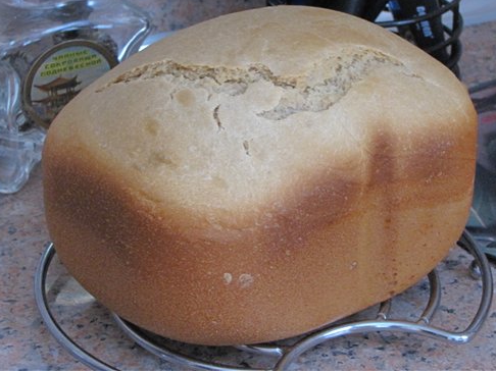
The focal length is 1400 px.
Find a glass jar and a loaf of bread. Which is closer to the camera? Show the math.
Glass jar: at (34, 43), depth ≈ 74.9 cm
Loaf of bread: at (260, 174), depth ≈ 58.7 cm
Comparison: 58.7 < 74.9
Closer to the camera: loaf of bread
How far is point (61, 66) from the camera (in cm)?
75.5
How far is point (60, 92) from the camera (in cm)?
76.1
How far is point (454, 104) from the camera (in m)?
0.632
